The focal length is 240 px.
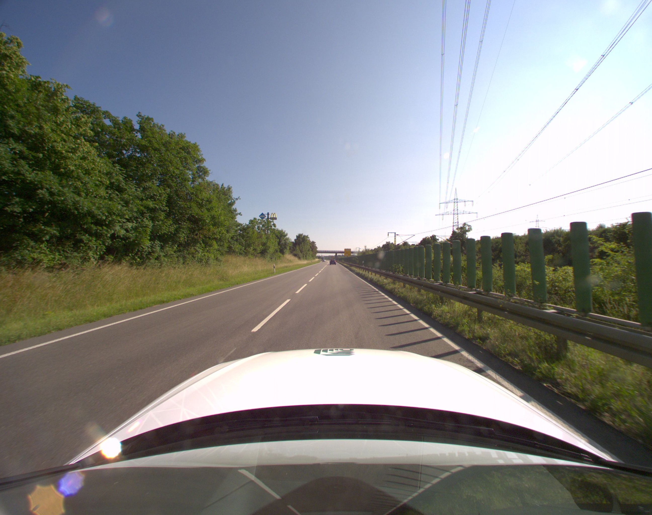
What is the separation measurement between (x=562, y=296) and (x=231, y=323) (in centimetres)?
908

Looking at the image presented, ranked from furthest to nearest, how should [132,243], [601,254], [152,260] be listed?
[601,254]
[152,260]
[132,243]

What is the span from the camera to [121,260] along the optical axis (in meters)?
12.3

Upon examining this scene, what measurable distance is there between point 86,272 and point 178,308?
213 inches

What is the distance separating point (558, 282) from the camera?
7321 millimetres

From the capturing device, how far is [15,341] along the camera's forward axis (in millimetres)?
4788

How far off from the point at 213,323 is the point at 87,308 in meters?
5.79

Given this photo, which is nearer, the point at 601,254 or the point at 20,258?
the point at 20,258

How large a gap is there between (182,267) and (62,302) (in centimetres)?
894

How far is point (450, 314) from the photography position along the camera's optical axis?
6139 millimetres

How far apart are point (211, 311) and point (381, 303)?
5.49 meters

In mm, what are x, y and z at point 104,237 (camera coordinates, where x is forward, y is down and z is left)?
(11436, -848, 10589)

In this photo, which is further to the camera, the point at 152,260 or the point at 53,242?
the point at 152,260

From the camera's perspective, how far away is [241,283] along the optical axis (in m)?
17.1

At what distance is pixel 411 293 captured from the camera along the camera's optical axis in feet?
32.5

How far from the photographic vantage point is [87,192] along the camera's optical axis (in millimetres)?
9570

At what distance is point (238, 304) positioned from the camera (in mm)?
8835

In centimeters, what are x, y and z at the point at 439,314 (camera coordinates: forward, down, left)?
(621, 148, -278)

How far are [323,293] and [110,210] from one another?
10.0m

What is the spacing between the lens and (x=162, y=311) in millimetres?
7751

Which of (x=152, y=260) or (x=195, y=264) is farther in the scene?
(x=195, y=264)

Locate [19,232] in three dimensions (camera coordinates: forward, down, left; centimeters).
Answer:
(899, -86, 1146)

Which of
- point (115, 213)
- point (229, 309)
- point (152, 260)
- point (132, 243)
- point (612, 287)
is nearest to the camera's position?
point (612, 287)
